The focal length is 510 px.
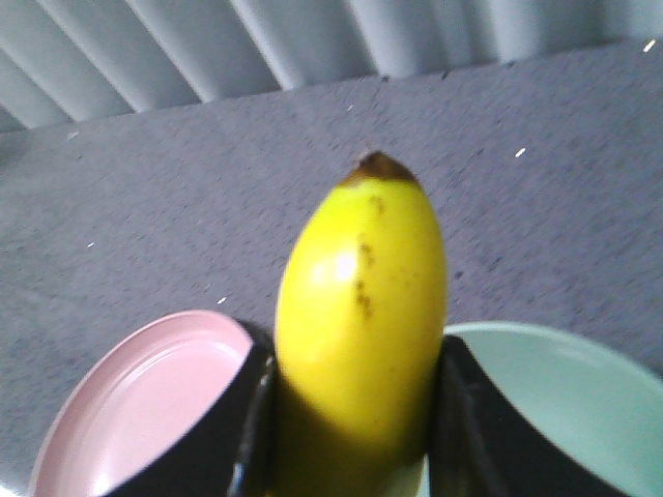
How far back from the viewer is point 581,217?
35.8 cm

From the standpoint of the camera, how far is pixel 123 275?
0.553 meters

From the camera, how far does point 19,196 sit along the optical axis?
0.807 metres

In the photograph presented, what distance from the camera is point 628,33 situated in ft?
1.469

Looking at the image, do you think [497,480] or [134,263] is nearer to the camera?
[497,480]

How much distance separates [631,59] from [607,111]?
0.201 ft

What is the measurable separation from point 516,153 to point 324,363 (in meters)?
0.375

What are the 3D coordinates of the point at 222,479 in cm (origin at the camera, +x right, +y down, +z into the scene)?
(-1.4, 3.1, 6.5)

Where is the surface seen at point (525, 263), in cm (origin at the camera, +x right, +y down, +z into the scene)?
(13.2, 1.8, 35.5)

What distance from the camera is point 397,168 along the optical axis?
101 mm

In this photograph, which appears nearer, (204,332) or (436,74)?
(204,332)

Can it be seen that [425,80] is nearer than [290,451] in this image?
No

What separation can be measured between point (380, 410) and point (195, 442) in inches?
1.14

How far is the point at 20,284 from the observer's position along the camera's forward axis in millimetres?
640

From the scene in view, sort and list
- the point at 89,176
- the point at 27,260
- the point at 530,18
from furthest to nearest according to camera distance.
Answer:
1. the point at 89,176
2. the point at 27,260
3. the point at 530,18

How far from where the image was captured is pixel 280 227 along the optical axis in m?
0.489

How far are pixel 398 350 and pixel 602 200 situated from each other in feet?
1.070

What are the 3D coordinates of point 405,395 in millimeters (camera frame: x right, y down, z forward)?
(12, 28, 91)

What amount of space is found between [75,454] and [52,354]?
0.152 m

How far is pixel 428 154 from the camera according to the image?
464mm

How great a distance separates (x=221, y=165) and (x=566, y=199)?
15.36 inches

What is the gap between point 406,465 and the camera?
0.224ft

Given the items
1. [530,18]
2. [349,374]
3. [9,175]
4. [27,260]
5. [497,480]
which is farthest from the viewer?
[9,175]
